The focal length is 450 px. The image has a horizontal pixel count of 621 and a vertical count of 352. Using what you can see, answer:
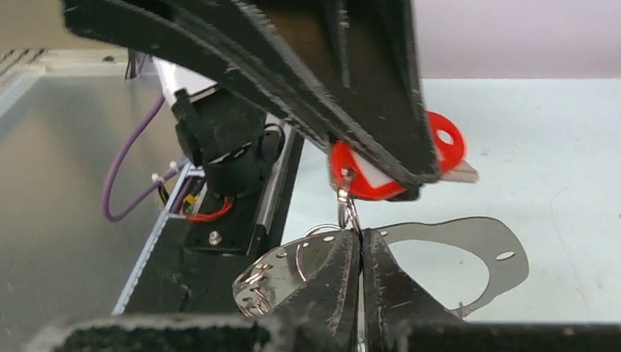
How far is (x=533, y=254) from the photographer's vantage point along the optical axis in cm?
44.2

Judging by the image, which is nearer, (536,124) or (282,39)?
(282,39)

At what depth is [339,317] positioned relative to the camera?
0.077 meters

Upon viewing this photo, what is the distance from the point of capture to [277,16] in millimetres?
134

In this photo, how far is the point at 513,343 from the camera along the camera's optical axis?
3.1 centimetres

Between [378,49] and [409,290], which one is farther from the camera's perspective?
[378,49]

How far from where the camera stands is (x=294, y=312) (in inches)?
3.16

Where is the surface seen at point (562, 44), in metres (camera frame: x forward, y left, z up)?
(0.677, -0.404, 0.212)

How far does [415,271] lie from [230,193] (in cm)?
23.0

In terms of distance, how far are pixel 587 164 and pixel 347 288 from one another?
0.544m

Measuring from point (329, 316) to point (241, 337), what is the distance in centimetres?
4.6

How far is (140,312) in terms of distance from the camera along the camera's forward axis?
46.2 cm

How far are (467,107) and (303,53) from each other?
54.8 cm

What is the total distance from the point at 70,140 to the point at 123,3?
0.632 meters

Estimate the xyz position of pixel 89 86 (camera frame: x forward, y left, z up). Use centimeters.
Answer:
(79.9, 36.5, 14.8)

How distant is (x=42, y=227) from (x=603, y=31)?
832mm

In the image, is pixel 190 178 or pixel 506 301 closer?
pixel 506 301

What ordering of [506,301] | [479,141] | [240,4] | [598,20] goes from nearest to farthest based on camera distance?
[240,4] < [506,301] < [479,141] < [598,20]

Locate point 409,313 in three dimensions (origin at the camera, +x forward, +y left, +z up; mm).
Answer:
(77, -18, -24)

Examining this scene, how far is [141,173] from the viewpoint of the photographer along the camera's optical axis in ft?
2.040

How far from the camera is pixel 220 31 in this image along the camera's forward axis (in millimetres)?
132

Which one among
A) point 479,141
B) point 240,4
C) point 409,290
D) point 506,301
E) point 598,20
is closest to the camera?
point 409,290

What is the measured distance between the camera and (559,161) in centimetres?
52.7
